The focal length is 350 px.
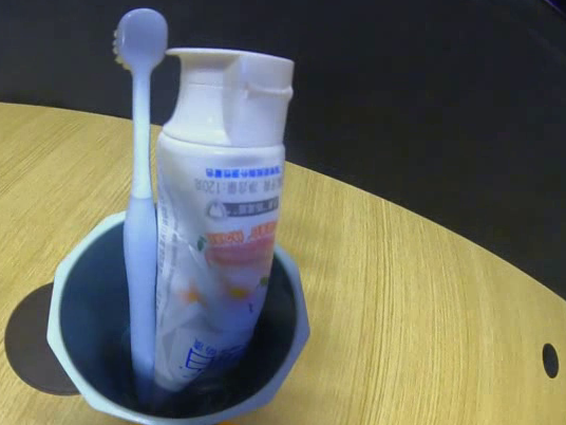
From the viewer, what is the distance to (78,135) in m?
0.313

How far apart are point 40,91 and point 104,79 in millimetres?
109

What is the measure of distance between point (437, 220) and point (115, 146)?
377mm

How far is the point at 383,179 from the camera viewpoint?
14.38 inches

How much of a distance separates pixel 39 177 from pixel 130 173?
8.9 cm

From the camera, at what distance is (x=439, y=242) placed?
1.176ft

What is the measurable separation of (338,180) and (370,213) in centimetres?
5.9

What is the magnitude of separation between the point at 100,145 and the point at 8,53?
8.48 inches

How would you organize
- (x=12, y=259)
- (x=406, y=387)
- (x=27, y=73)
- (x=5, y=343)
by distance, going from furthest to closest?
(x=27, y=73)
(x=406, y=387)
(x=12, y=259)
(x=5, y=343)

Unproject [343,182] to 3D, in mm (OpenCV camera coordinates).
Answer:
(69, -39, 373)

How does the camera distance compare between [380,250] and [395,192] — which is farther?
[395,192]

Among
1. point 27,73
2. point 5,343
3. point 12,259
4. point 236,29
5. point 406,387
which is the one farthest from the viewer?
point 27,73

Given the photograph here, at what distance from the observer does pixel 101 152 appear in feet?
0.987

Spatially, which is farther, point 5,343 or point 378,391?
point 378,391

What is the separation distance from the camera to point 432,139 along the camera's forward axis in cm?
30.6

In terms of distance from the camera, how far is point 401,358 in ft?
0.771

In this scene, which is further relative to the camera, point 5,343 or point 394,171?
point 394,171

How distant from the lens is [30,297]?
0.173 metres

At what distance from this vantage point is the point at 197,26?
10.25 inches

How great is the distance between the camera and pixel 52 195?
0.244m

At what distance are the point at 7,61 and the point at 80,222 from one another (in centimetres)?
30.7

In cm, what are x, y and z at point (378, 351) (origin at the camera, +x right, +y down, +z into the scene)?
(8.0, 11.2, 23.2)

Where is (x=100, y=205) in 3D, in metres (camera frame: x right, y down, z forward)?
(-0.149, -0.011, 0.251)
